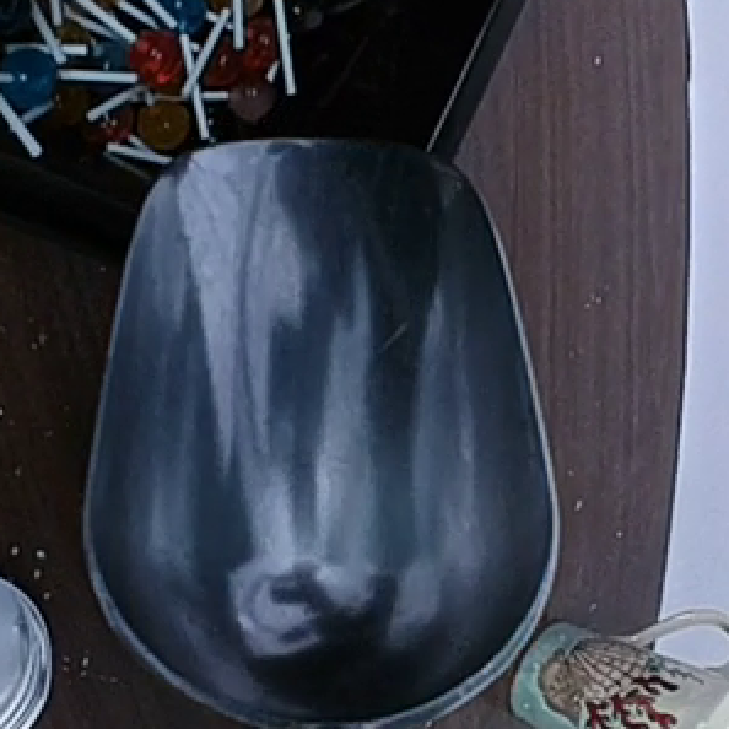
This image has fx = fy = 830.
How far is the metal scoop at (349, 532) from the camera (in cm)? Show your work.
Actual size ~ 6.4 cm
Endpoints: (84, 532), (558, 532)
Size in the image = 558 - 84 = 474 px
Distance = focal length * actual size / size in the image = 830 * 6.4 / 474 = 11.2 cm
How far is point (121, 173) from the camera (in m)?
0.199
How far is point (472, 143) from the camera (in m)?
0.381
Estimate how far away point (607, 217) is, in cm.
48.1
